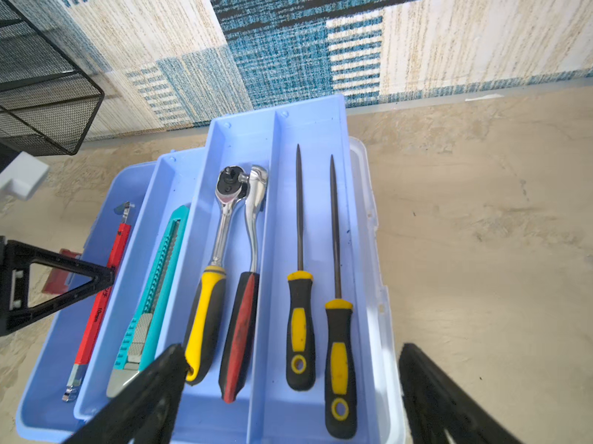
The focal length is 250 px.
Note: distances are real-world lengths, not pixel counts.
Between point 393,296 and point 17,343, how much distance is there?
496 millimetres

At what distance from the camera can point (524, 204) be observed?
262 millimetres

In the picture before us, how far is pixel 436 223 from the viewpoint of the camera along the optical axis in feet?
0.901

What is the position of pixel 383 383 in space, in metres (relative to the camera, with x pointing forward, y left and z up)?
(0.126, -0.043, -0.075)

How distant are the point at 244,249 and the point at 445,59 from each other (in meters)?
0.360

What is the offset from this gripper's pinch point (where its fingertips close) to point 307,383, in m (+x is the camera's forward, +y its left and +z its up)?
(0.038, -0.008, -0.030)

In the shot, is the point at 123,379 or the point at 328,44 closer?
the point at 123,379

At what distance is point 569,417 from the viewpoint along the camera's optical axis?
0.625 ft

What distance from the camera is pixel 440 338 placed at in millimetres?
229

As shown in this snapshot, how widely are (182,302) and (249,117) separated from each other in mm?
158

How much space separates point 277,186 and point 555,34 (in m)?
0.381

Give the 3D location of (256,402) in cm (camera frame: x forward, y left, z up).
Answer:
(13.3, 2.1, -8.9)

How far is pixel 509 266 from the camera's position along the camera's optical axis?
0.241 meters

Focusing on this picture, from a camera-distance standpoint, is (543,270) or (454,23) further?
(454,23)

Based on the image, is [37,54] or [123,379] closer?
[123,379]

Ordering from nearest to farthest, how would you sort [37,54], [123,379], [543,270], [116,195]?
[123,379] → [543,270] → [116,195] → [37,54]

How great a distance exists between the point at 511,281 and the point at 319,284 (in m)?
0.197

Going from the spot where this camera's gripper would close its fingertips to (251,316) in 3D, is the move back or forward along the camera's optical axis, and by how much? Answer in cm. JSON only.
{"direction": "forward", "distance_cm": 5.9}

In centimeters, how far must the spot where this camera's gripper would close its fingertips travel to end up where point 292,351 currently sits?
4.8

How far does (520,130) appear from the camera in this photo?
0.985ft

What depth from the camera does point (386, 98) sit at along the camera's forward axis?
394 millimetres

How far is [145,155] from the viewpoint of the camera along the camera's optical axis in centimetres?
45.4

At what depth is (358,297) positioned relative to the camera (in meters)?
0.139

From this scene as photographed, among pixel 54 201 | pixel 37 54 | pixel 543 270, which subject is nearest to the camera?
pixel 543 270

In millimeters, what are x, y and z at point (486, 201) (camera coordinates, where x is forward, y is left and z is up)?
(272, -204, 20)

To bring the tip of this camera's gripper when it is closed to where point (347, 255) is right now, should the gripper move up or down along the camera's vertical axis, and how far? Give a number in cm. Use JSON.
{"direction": "up", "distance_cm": 2.8}

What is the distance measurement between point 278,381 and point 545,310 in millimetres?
238
